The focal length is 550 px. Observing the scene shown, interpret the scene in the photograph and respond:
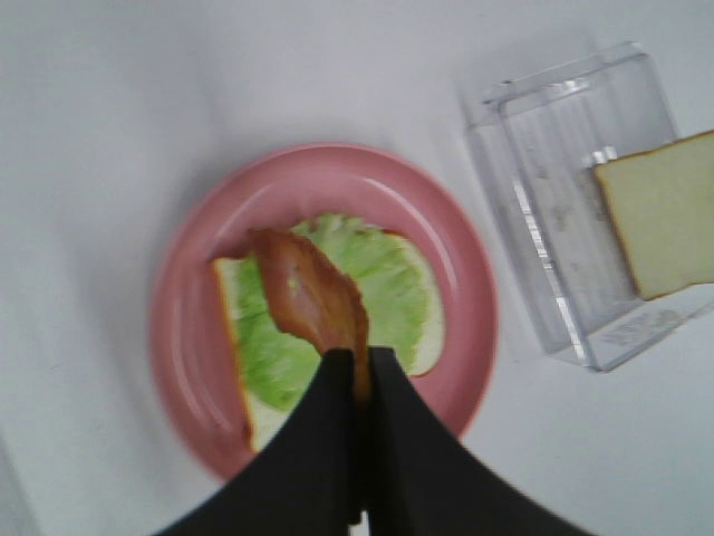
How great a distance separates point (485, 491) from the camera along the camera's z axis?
6.7cm

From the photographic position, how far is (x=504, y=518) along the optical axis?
6.1cm

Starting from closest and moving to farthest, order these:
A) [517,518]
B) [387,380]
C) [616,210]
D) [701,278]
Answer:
1. [517,518]
2. [387,380]
3. [701,278]
4. [616,210]

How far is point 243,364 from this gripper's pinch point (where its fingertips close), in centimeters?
19.3

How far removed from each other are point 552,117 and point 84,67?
321 mm

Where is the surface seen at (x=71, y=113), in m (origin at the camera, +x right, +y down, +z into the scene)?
(-0.158, -0.073, 0.311)

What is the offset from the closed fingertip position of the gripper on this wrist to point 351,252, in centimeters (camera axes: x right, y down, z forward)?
(-0.2, -2.6, 20.8)

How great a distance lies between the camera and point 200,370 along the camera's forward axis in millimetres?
307

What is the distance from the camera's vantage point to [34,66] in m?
0.308

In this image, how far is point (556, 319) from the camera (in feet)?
1.307

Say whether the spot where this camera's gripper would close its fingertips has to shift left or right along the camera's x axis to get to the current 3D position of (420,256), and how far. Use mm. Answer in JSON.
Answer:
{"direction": "right", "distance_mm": 41}

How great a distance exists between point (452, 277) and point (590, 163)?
0.512 feet

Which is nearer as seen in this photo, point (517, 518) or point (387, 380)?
point (517, 518)

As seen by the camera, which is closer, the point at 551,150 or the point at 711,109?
the point at 551,150

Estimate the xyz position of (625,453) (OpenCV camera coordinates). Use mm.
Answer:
(199, 155, 409)

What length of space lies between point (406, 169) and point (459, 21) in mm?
135

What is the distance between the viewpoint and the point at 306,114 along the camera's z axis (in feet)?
1.166

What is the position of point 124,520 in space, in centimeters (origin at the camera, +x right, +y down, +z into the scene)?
(-12.3, 14.8, 29.7)

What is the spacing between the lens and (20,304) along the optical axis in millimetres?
293

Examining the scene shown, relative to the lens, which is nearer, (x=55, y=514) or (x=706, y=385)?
(x=55, y=514)

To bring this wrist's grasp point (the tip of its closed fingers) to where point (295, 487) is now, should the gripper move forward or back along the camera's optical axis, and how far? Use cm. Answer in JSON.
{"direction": "back", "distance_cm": 5.2}

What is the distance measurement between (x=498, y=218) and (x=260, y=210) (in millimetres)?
171

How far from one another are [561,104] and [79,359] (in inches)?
14.58

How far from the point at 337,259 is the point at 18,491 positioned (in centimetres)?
20.4

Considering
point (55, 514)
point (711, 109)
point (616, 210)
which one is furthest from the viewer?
point (711, 109)

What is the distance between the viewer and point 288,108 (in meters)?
0.352

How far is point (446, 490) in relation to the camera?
6.8 cm
